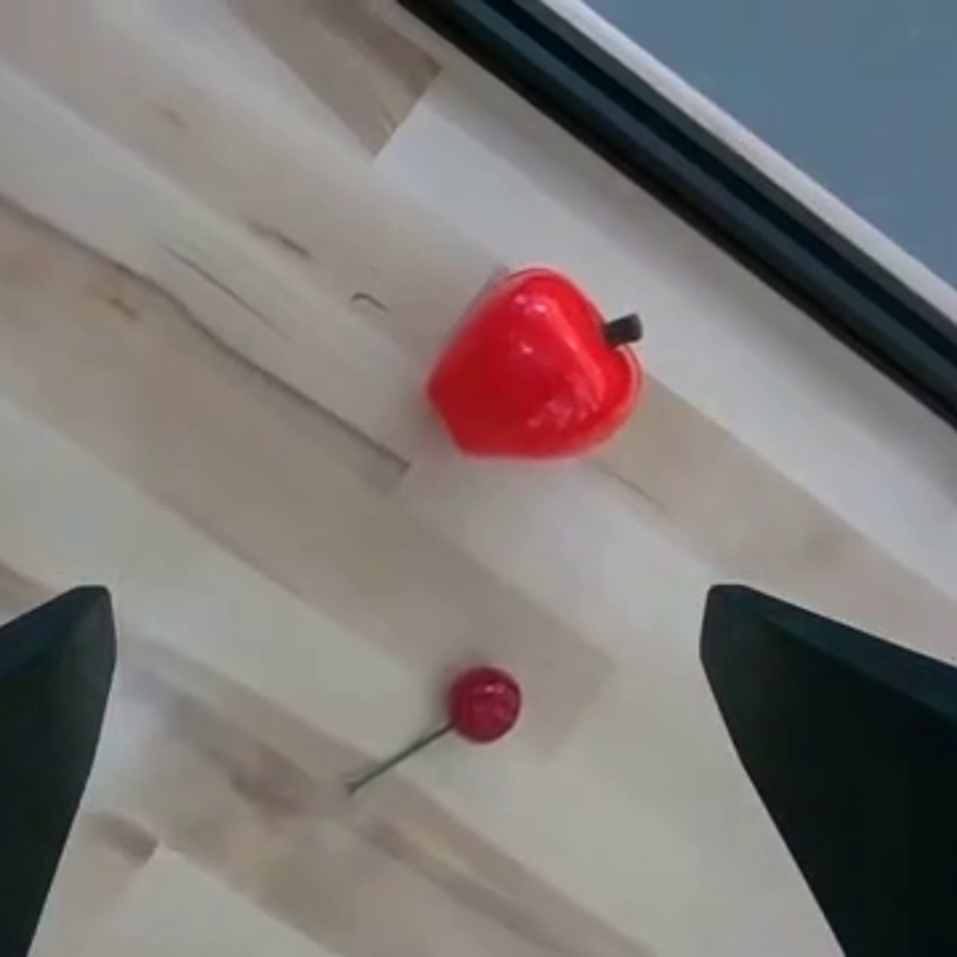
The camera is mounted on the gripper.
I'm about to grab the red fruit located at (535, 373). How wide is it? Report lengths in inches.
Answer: 2.1in
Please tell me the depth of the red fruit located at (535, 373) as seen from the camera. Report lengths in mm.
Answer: 247mm
